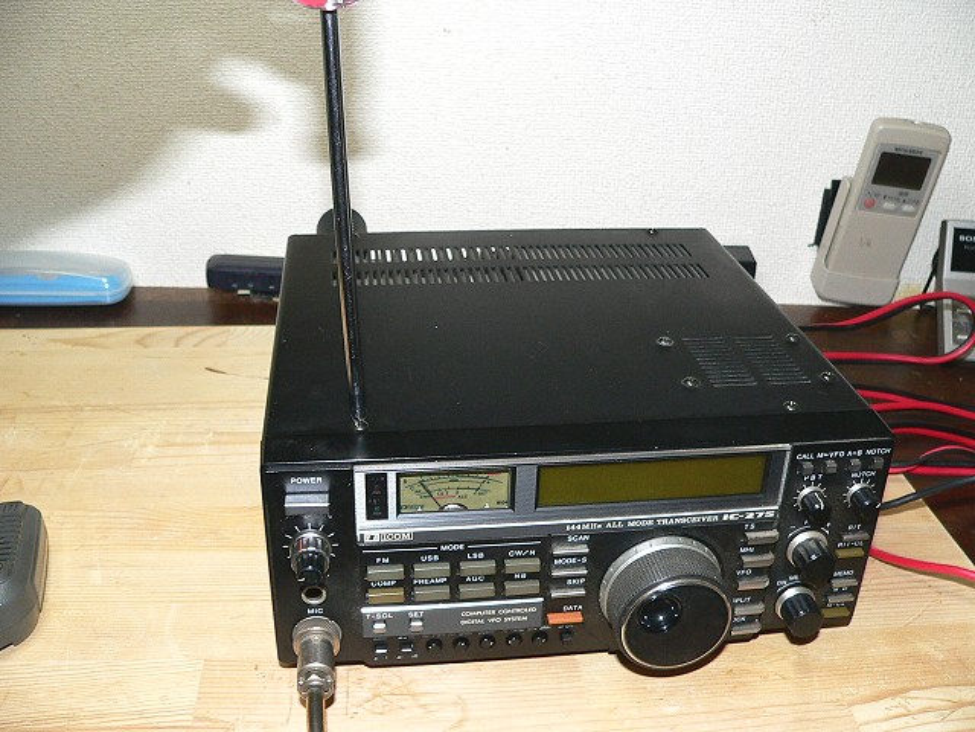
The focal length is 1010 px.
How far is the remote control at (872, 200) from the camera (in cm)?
75.5
